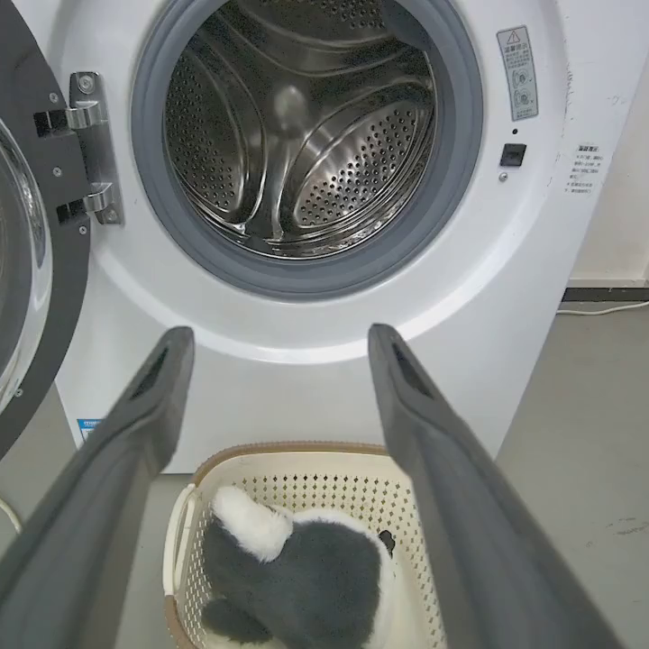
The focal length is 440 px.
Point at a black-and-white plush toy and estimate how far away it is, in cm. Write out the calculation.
Position in the image: (297, 566)
Endpoints: (203, 557), (394, 601)
Size in pixels = √((394 − 203)² + (601 − 557)²) = 196 px
True size ≈ 21.1 cm
Distance = focal length × true size ÷ size in pixels = 440 × 21.1 ÷ 196 = 47.4 cm
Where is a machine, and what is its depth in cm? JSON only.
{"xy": [265, 172], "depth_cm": 78.0}
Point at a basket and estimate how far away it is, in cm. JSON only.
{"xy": [297, 476], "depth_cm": 55.3}
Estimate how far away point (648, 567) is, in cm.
56.5
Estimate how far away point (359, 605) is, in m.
0.424
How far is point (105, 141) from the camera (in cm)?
41.4
